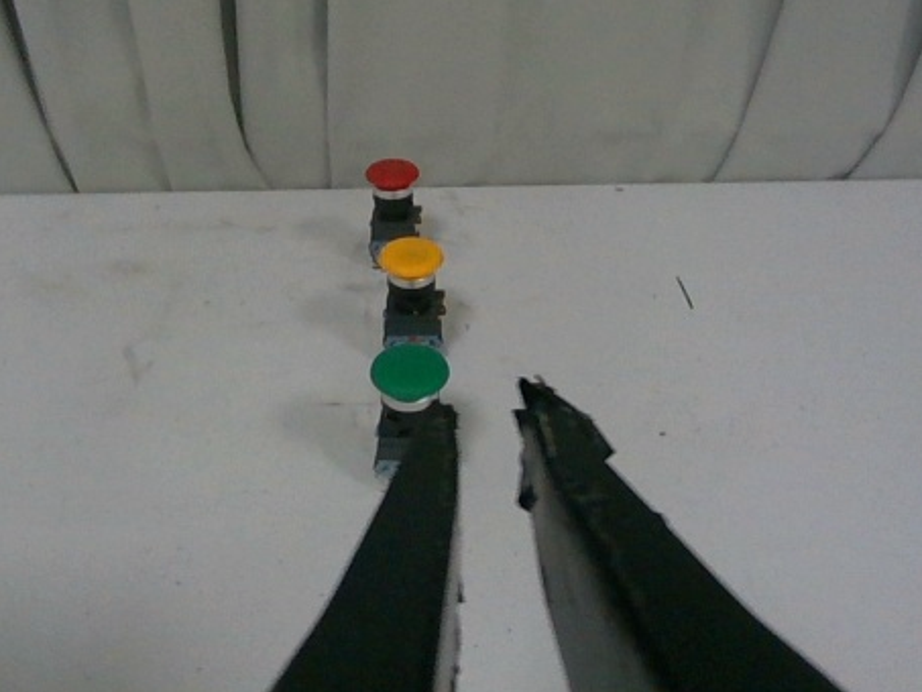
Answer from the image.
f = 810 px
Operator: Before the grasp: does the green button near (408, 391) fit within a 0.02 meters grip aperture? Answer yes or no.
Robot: no
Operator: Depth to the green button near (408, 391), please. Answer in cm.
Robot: 39 centimeters
